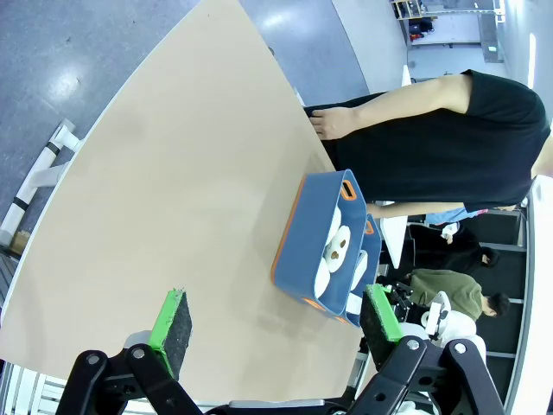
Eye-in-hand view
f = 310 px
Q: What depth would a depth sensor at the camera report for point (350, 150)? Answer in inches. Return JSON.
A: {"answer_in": 34.2}
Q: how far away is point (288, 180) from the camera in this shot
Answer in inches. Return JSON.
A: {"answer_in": 23.8}
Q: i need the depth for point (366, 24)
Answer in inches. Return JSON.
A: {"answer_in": 142.1}
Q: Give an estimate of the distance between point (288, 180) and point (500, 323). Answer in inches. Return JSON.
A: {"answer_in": 143.9}
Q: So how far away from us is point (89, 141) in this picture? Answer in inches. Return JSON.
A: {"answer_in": 11.0}
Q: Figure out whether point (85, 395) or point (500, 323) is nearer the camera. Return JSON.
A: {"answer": "point (85, 395)"}
